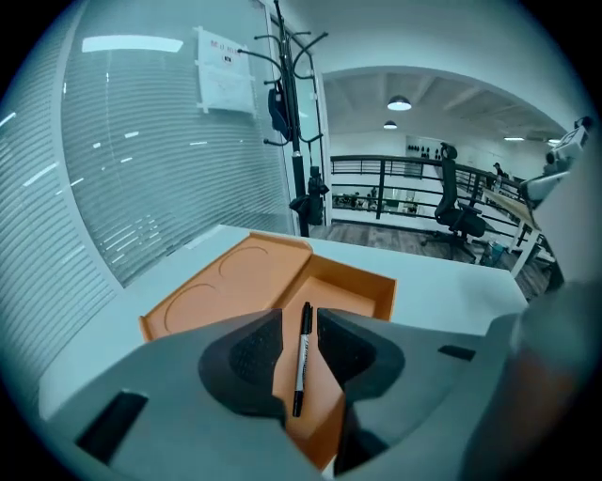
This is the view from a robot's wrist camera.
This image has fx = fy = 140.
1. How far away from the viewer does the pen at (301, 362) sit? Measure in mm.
approx. 137mm
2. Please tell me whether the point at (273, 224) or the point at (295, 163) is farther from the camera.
the point at (273, 224)
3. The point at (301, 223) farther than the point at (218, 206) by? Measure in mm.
approx. 172mm
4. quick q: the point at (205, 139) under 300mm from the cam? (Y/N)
N
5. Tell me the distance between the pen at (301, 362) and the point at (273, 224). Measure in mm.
approx. 903mm
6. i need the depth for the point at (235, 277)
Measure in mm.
approx. 192mm
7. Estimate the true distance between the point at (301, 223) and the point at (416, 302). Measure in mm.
approx. 641mm
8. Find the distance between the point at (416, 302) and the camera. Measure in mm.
approx. 181mm
